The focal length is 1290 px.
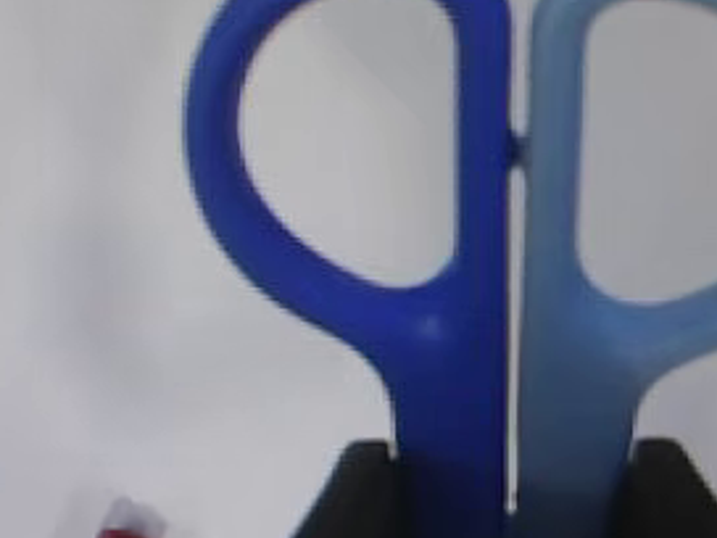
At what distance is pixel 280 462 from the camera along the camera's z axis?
0.267m

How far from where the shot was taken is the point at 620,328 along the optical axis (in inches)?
4.15

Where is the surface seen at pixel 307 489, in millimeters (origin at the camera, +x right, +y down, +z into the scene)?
(-10, 44, 268)

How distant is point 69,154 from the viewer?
0.260 m

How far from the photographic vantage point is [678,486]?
10.3 centimetres

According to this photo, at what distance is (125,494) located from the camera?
0.877ft

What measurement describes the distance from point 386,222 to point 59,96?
0.221ft

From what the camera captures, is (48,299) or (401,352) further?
(48,299)

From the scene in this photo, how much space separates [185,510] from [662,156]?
0.393ft

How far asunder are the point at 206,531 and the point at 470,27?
0.622 ft

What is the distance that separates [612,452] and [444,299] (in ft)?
0.067

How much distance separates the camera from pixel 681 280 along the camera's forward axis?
26.3cm

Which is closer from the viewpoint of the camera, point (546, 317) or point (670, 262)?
point (546, 317)

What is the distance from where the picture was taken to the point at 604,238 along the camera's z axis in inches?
10.33

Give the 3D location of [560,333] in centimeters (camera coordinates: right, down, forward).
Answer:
(1.6, 0.5, 10.5)

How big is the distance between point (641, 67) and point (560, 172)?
168 millimetres

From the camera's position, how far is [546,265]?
0.102m

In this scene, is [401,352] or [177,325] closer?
[401,352]

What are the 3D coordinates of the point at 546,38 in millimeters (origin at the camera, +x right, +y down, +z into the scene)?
(14, -18, 97)

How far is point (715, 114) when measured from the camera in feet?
0.851

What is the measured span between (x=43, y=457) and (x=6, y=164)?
0.058 m
